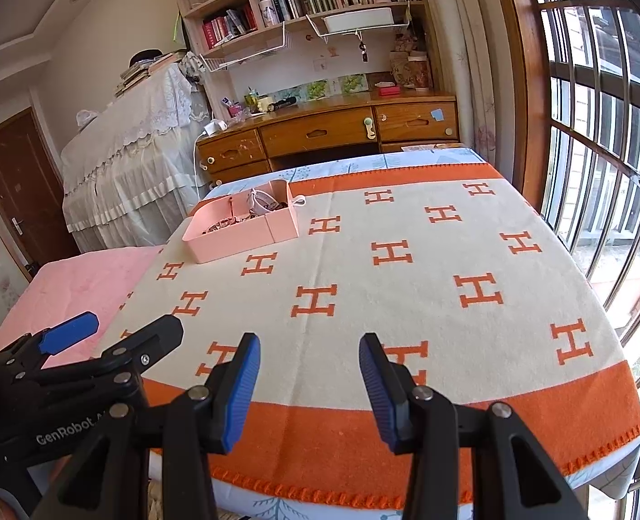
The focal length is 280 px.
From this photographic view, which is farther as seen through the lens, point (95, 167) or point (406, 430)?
point (95, 167)

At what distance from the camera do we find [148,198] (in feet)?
4.26

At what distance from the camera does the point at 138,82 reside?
3.780ft

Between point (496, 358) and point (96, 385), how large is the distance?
0.27 meters

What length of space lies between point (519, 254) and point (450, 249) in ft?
0.30

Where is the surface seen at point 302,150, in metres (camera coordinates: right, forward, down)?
(-0.074, 1.136, -0.475)

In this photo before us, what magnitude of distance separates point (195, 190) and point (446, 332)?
1.40 m

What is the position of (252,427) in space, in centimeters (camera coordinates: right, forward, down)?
(-5.5, 19.4, 13.8)

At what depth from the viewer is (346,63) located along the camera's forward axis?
4.174ft

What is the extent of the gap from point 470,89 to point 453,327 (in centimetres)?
102.4

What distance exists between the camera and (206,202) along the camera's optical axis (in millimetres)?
622

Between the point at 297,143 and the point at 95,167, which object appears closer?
the point at 297,143

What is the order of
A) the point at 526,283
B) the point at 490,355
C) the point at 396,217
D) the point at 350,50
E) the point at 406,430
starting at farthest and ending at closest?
1. the point at 350,50
2. the point at 396,217
3. the point at 526,283
4. the point at 490,355
5. the point at 406,430

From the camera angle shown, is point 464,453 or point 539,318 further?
point 539,318

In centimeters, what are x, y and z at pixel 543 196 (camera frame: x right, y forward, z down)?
(80.1, 73.6, -23.1)

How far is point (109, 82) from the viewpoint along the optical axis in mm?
1193

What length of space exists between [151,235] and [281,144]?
99.5 cm

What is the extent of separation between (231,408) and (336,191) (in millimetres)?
457

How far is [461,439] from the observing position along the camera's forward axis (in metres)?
0.06

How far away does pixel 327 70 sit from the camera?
4.332ft

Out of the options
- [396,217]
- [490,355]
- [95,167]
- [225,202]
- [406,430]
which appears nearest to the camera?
[406,430]

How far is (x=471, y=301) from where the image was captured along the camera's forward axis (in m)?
0.24

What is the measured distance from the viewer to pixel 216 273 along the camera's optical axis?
0.38m
